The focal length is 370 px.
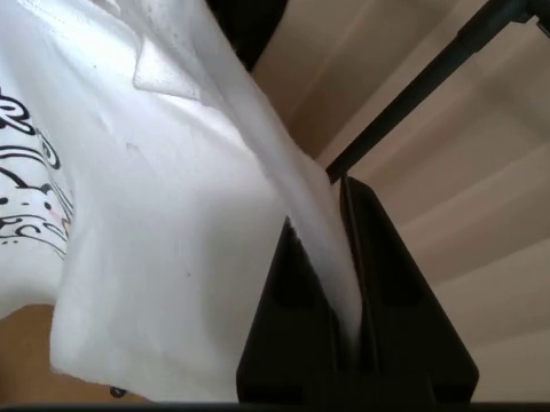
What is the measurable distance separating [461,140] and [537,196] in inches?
5.84

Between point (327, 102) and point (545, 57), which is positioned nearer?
point (545, 57)

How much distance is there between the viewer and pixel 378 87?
1.958ft

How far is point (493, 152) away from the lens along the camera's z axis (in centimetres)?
54.9

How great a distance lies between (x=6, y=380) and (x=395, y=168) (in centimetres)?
103.0

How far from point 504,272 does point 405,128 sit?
0.337 meters

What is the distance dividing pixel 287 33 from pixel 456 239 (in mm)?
493

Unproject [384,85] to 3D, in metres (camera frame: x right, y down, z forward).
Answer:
(0.179, -0.196, 0.589)

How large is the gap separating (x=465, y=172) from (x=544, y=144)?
0.398 ft

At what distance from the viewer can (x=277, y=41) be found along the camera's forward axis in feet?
2.251

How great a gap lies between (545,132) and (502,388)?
0.682 m

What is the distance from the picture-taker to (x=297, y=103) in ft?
2.385

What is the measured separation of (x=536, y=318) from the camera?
68.2 centimetres

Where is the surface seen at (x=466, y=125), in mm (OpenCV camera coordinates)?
(300, -126, 554)

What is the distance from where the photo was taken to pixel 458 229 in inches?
26.12

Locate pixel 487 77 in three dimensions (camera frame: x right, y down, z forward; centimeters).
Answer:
(30.3, -18.4, 50.1)

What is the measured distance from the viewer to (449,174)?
61.3 cm

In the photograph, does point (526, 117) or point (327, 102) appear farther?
point (327, 102)

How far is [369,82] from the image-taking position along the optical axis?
603mm

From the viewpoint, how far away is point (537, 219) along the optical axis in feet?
1.867
